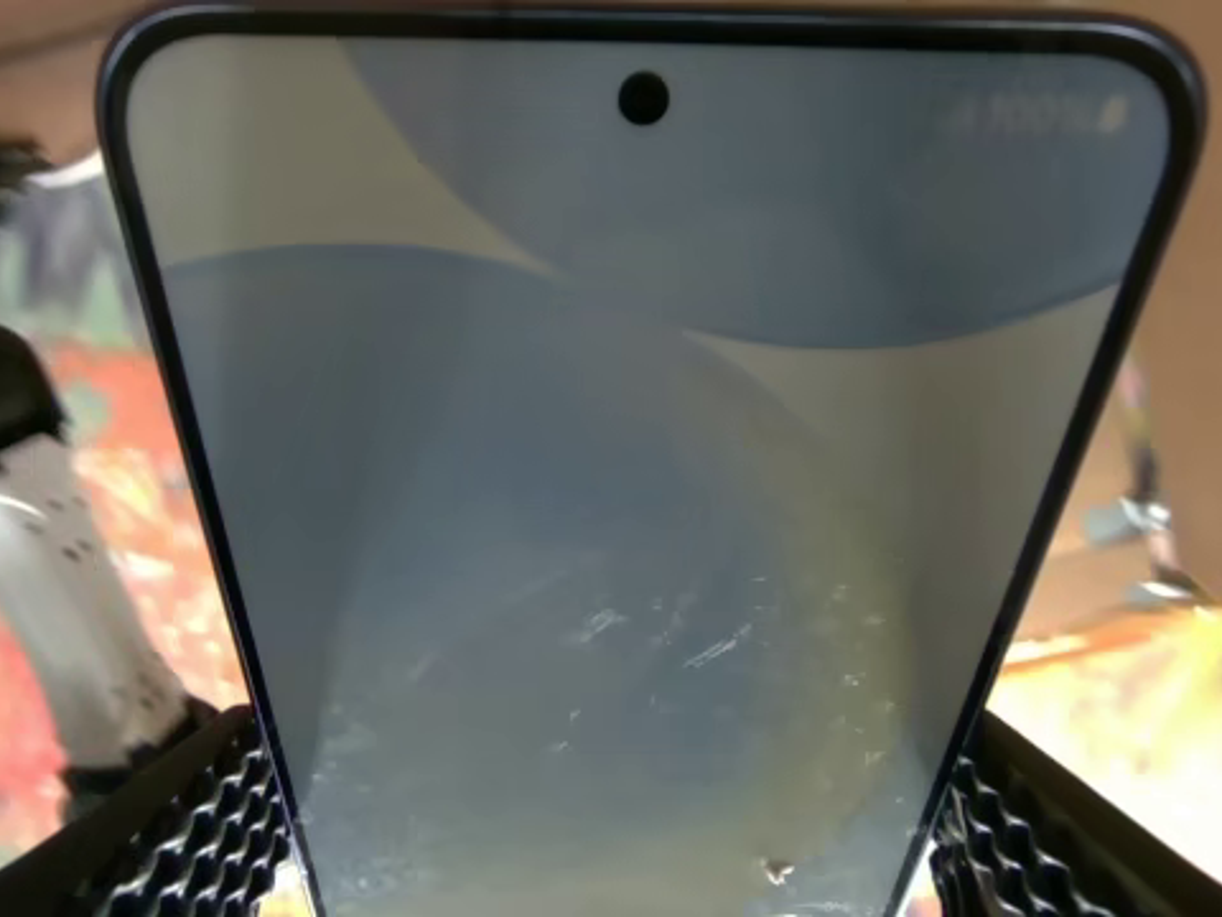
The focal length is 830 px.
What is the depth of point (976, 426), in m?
0.069
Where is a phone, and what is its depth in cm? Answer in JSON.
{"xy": [645, 291], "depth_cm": 6.4}
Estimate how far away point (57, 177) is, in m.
0.614
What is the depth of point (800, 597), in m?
0.078
